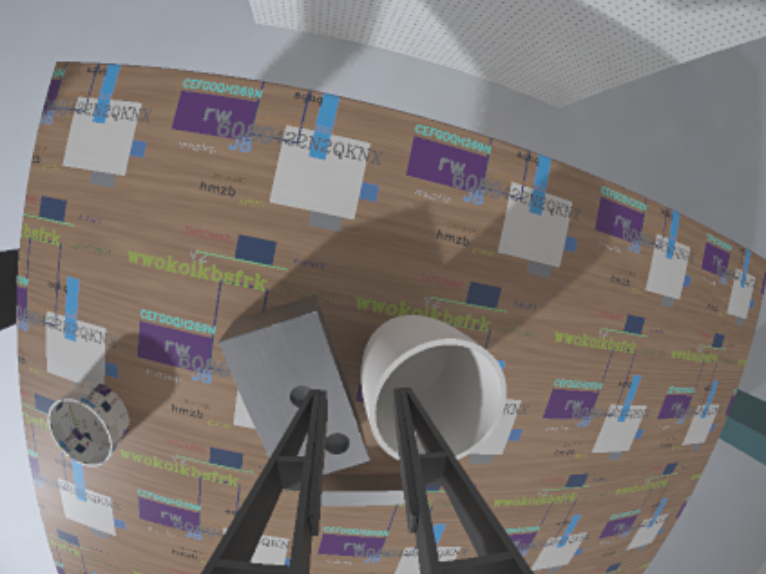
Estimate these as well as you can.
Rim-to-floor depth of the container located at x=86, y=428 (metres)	0.028
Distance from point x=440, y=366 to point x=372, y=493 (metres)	0.103
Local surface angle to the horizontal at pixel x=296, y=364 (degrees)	0
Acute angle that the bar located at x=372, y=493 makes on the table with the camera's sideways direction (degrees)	5
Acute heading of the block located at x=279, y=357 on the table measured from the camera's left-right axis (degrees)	74
